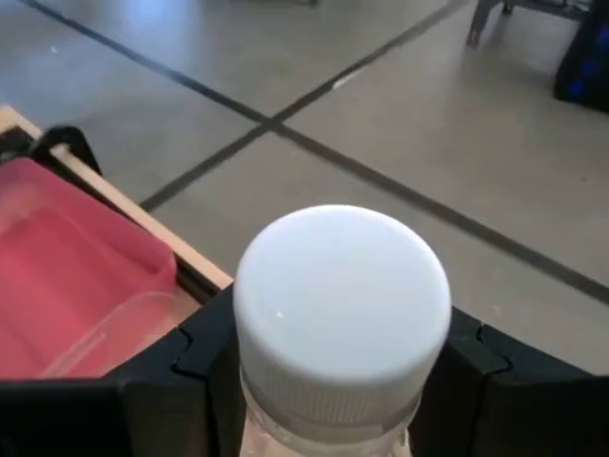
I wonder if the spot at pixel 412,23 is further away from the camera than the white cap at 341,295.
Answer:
Yes
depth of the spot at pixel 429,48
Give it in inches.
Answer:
Around 103.5 in
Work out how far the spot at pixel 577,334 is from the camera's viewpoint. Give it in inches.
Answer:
Around 53.0 in
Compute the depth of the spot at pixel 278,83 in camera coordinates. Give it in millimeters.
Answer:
Around 2359 mm
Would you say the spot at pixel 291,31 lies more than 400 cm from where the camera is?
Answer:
No
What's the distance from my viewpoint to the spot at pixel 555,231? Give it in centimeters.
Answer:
Around 163.7 cm
